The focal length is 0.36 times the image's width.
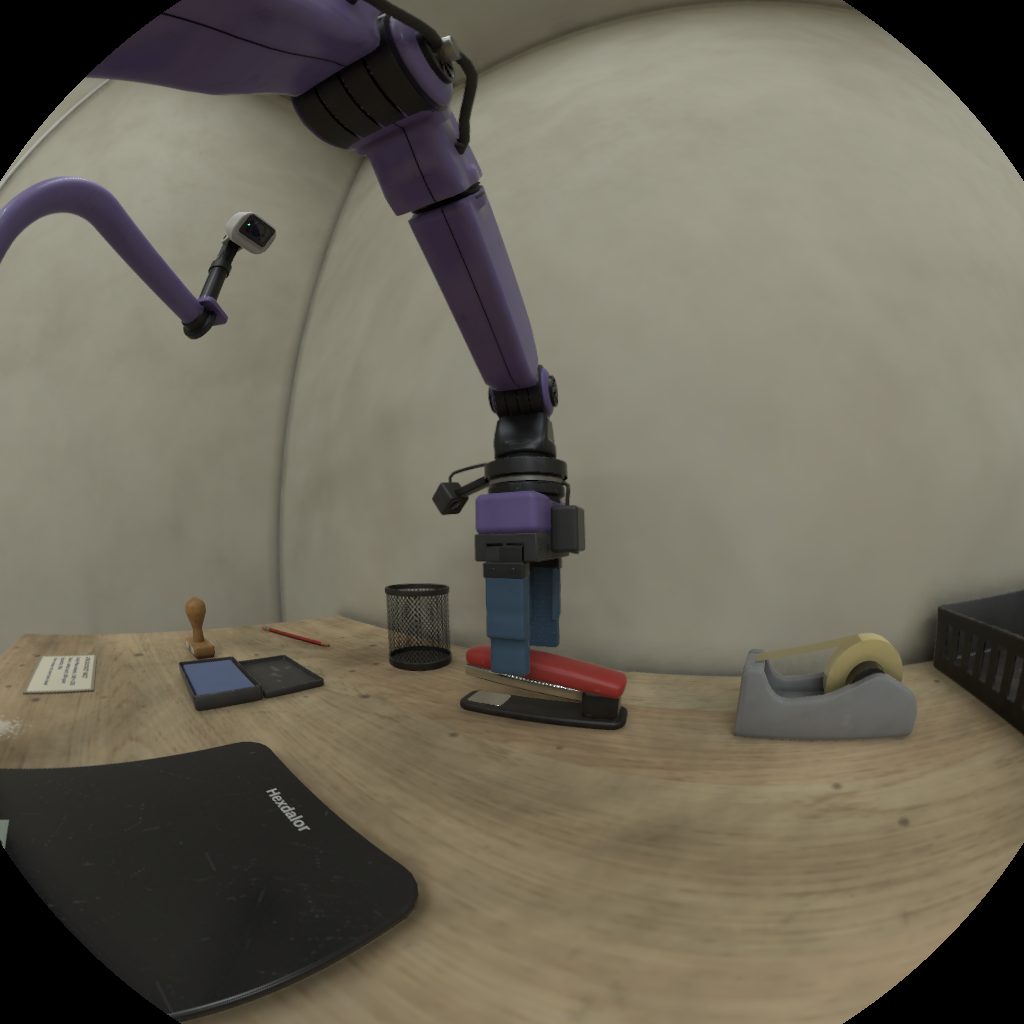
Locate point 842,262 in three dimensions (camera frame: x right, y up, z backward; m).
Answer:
(0.414, 0.312, -0.247)

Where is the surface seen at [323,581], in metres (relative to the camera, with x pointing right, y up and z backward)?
(-0.424, -0.156, -0.743)

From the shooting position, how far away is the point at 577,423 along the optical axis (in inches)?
17.41

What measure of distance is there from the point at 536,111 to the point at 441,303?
0.651 meters

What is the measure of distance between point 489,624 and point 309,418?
2.765ft

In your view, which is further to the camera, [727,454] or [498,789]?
[727,454]

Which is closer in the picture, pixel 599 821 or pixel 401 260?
pixel 599 821

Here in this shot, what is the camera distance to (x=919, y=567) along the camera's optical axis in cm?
21.0

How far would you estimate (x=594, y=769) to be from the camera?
19.5cm

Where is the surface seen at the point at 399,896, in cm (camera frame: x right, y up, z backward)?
(-4.1, -14.1, -7.7)

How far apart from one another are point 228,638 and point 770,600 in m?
0.724

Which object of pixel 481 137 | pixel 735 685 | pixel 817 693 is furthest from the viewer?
pixel 481 137

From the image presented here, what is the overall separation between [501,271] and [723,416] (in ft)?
0.928

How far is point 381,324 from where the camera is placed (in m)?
0.697

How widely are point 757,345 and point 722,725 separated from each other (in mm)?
388

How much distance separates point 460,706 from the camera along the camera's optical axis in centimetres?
30.3

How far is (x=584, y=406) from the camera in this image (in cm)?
43.8

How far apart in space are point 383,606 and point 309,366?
73.1 cm

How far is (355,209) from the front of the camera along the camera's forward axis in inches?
36.57

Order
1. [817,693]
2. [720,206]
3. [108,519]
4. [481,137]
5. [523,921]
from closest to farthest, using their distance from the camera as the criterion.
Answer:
[523,921]
[817,693]
[720,206]
[108,519]
[481,137]

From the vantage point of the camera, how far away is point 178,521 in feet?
2.115

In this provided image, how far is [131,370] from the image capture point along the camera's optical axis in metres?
0.505

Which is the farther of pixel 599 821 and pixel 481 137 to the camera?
pixel 481 137
